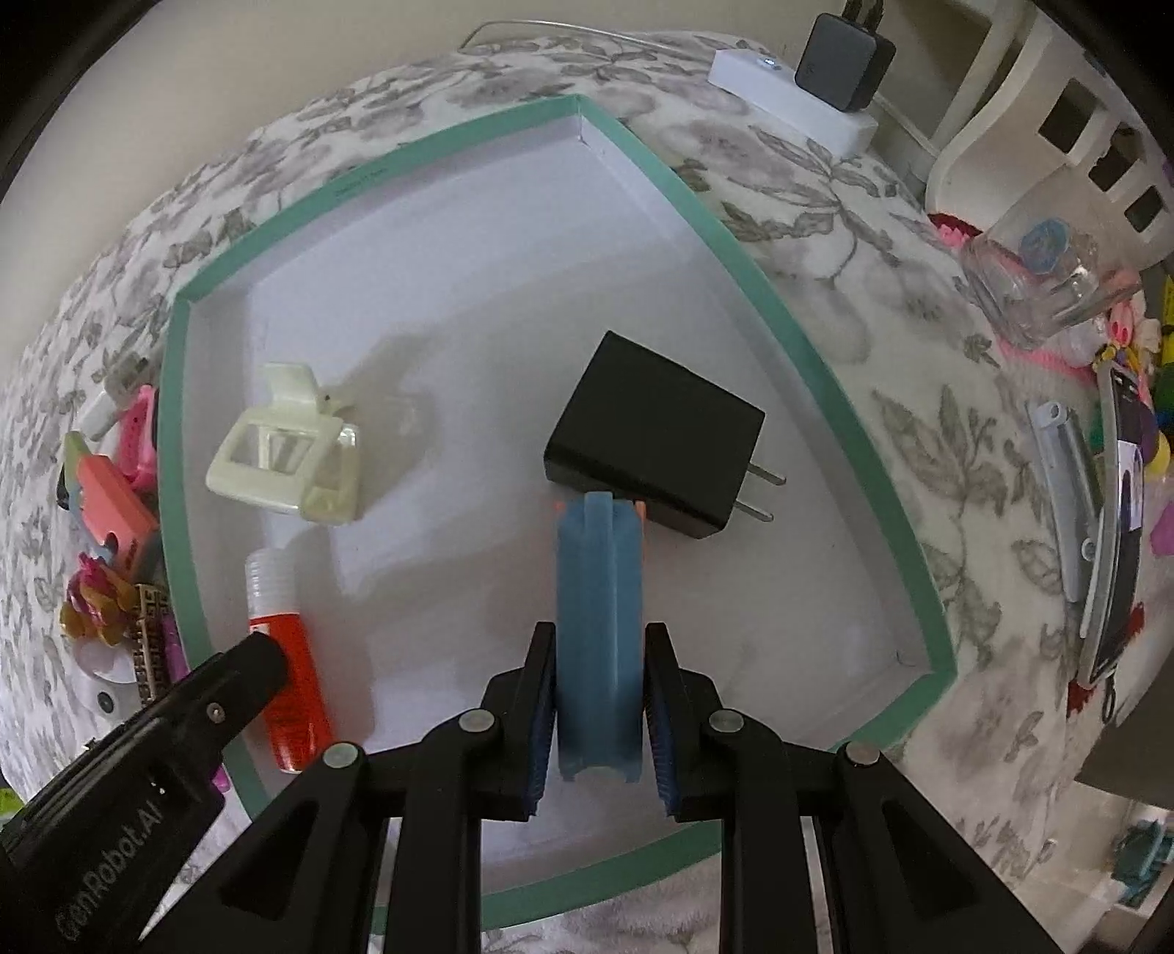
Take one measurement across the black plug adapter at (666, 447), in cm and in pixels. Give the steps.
Physical span ≈ 5.0 cm
Edges: (568, 400), (742, 484)
Span in pixels = √((742 - 568)² + (484 - 400)²) = 193 px
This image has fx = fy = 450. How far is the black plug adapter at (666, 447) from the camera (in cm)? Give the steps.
Depth = focal length · physical span / span in pixels = 450 · 5.0 / 193 = 11.7 cm
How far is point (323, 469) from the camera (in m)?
0.126
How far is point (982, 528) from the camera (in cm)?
14.0
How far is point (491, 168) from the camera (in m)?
0.170
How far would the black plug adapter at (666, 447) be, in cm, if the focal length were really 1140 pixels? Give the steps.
Depth = focal length · physical span / span in pixels = 1140 · 5.0 / 193 = 29.5 cm
